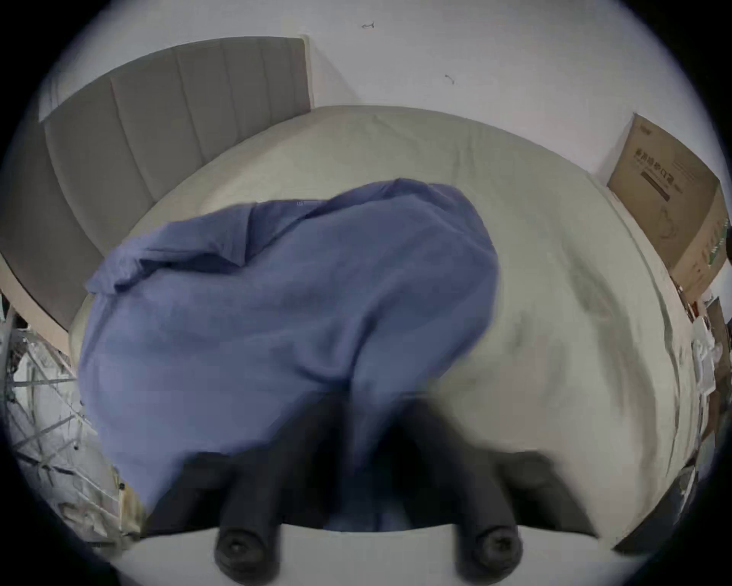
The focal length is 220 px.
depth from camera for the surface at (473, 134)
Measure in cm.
Close to 44.9 cm.

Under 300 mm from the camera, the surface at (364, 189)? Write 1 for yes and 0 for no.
1

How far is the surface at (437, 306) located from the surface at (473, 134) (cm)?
It's about 60.6 cm.

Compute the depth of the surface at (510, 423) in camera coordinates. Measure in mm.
99 mm or so.

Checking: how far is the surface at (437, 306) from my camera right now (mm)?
Maybe 134 mm.

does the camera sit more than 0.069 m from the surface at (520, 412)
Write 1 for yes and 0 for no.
1

